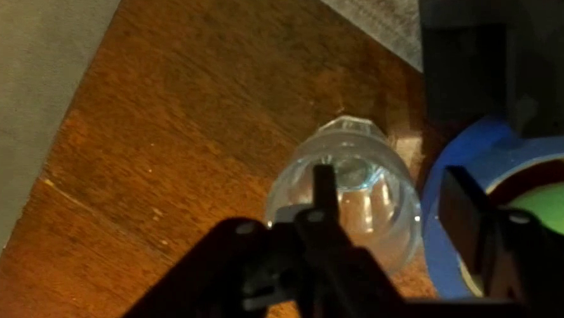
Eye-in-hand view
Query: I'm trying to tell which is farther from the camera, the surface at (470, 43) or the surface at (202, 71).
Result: The surface at (202, 71)
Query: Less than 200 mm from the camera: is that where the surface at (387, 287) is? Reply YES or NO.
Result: YES
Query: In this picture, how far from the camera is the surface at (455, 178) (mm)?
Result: Approximately 151 mm
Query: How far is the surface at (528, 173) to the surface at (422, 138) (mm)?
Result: Approximately 46 mm
